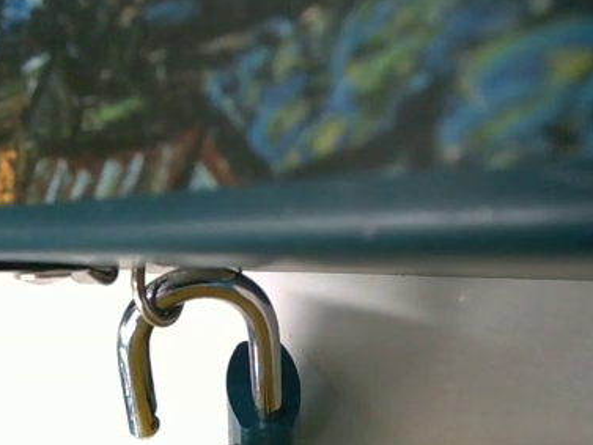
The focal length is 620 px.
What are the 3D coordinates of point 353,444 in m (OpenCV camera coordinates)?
(0.010, 0.038, 0.104)

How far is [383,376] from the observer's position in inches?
4.03

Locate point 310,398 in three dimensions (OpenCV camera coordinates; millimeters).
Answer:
(3, 32, 110)

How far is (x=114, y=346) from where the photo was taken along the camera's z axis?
142 mm

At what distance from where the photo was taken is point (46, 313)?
6.32 inches

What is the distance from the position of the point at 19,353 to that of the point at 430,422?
12.0 centimetres

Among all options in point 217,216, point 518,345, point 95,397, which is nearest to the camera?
point 217,216

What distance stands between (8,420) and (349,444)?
11.1 centimetres

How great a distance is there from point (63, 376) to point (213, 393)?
0.052 meters

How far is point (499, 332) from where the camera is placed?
0.303 feet

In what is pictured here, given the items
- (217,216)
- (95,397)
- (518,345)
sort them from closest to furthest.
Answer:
(217,216)
(518,345)
(95,397)

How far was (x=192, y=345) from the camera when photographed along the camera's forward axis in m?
0.128

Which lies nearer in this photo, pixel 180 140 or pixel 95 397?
pixel 180 140

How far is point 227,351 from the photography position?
12.2 cm

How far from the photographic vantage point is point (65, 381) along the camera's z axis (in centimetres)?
15.2

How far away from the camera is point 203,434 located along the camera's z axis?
0.405 ft

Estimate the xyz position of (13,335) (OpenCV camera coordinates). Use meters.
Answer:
(-0.080, 0.032, 0.169)

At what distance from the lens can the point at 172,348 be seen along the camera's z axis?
132 mm

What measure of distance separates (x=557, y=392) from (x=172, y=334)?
0.078m
